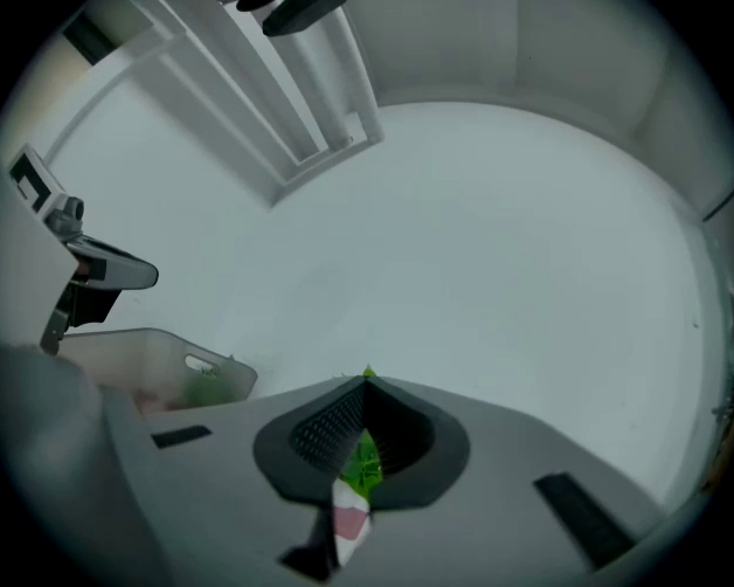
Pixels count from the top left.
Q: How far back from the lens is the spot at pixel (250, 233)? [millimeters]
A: 773 mm
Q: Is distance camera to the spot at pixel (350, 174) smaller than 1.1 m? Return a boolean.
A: True
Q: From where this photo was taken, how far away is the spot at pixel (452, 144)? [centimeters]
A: 58.0 cm
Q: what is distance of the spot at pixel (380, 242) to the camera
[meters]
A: 0.545 m
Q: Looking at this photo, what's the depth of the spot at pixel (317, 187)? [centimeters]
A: 74.8 cm
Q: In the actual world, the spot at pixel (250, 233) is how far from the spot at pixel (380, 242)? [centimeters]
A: 69.3 cm
